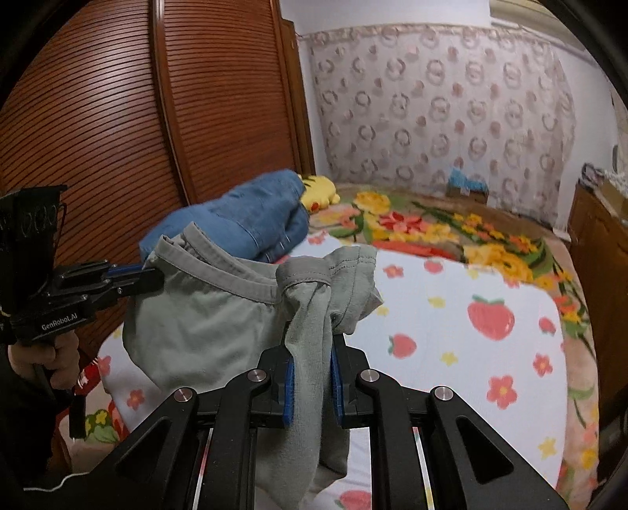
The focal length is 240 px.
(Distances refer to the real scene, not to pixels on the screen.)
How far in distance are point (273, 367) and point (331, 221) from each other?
1.014 meters

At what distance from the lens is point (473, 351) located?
0.238 m

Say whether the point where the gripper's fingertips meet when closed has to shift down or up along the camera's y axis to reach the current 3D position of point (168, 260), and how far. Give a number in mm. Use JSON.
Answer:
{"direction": "up", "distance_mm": 44}

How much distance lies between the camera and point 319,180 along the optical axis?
122.2 cm

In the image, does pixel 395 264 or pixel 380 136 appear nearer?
pixel 395 264

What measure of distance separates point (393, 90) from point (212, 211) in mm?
1848

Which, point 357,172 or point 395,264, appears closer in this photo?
point 395,264

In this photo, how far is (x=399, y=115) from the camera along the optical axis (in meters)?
1.554

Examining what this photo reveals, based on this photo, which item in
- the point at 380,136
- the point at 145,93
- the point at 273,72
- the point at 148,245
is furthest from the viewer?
the point at 380,136

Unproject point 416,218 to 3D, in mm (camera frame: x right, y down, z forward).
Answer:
(488, -239, 1063)

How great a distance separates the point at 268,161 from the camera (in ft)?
3.615

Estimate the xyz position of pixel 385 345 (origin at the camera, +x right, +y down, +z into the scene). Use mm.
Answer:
(86, 90, 272)

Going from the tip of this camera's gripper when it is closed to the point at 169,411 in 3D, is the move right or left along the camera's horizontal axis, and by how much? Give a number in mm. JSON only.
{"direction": "left", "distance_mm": 47}

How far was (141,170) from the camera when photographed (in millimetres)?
643

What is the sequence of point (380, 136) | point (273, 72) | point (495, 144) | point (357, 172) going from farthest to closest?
point (357, 172) → point (380, 136) → point (495, 144) → point (273, 72)

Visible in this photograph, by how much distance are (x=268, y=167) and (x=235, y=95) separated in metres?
0.403

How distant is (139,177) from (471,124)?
200.6cm

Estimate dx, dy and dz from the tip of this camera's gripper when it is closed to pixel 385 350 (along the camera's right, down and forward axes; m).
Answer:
(0.084, 0.058, 0.138)

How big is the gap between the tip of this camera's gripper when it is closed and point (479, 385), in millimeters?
216

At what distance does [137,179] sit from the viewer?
64.2 centimetres

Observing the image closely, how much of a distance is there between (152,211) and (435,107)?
189.5 cm

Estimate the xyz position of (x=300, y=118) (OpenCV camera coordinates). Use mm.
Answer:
(-65, -857, 1212)

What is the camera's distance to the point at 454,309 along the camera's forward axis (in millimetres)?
295

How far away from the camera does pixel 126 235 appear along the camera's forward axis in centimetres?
66.5

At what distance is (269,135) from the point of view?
3.451 ft

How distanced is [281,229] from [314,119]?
1.983 meters

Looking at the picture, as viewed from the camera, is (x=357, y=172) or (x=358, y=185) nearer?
(x=358, y=185)
